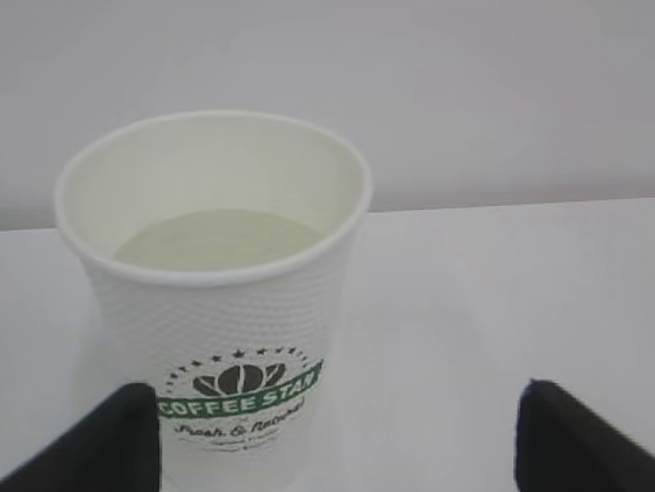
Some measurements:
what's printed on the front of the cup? coffee bean logo with stars and a green banner
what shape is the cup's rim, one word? Round
camera distance: the paper cup at x=218, y=299 less than the spot at x=273, y=371? Reply YES or NO. YES
Distance of the spot at x=120, y=56 from the lens? 33.4 centimeters
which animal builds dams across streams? the beaver
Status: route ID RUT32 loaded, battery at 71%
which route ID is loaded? The loaded route ID is RUT32.
In this picture, how far from the camera is the spot at x=606, y=175? 43.3 centimeters
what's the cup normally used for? It's used for holding drinks.
What's the distance to the spot at x=512, y=188 from the camera position? 42.8 centimeters
